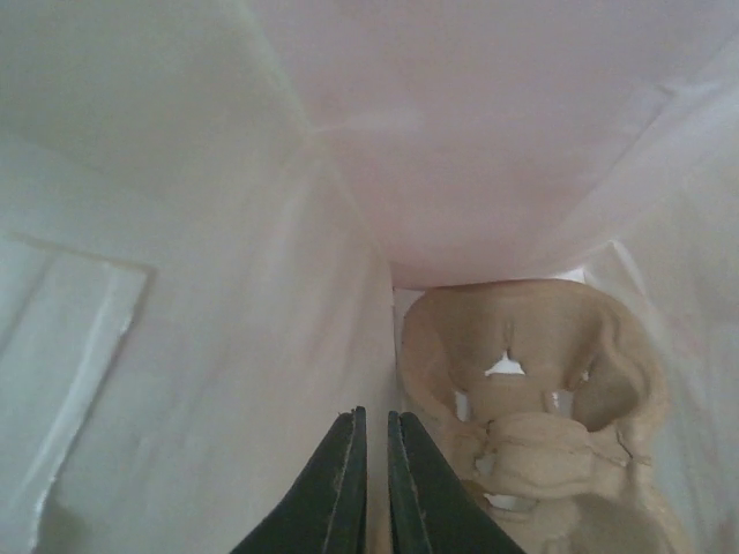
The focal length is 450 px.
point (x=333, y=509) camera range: 60 millimetres.
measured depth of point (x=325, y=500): 61 millimetres.
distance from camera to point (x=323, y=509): 59 millimetres.
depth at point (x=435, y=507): 59 millimetres.
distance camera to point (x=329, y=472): 68 millimetres.
